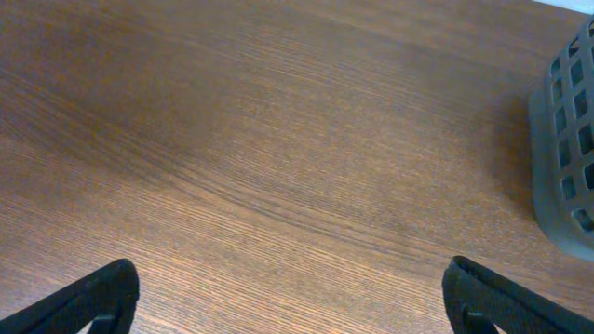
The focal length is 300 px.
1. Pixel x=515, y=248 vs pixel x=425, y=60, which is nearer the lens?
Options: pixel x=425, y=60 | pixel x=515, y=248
pixel x=515, y=248
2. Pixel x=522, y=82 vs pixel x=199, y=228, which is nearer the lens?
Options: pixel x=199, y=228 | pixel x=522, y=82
pixel x=199, y=228
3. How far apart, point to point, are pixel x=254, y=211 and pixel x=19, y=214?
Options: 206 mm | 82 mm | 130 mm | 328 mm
206 mm
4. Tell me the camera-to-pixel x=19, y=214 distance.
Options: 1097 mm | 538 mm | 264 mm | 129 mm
264 mm
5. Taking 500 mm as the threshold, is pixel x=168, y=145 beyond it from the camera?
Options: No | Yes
No
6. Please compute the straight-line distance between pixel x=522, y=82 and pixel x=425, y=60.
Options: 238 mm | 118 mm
118 mm
